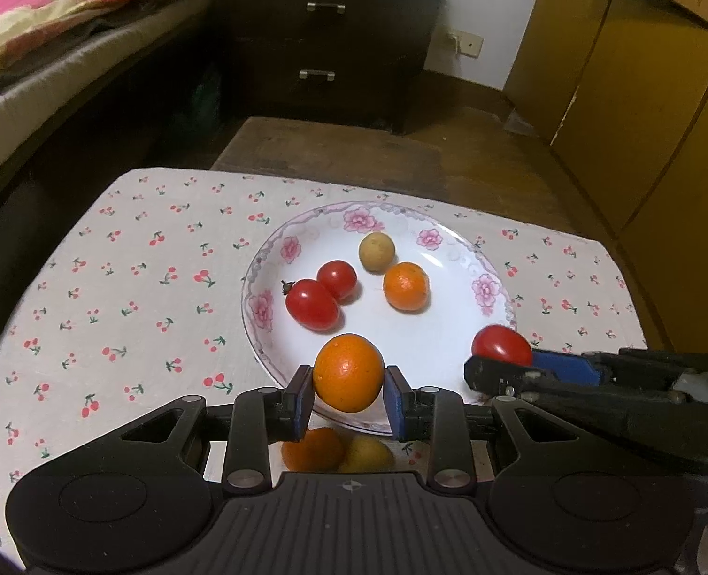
What is the distance between the camera and the surface at (360, 197)?
Answer: 13 in
What is the distance between the camera and the yellowish round fruit @ (376, 251)?
Answer: 10 in
What is the distance between the camera and the low wooden table @ (333, 146)?
Answer: 17 in
What is the distance between the camera and the cherry-print cloth @ (131, 277)?
Answer: 10 in
What is the distance between the camera and the surface at (119, 338)?
Answer: 8 in
What is the distance between the camera and the red tomato @ (502, 345)?
Answer: 7 in
Is the orange @ (349, 372) or the surface at (620, 166) the nearer one?
Answer: the orange @ (349, 372)
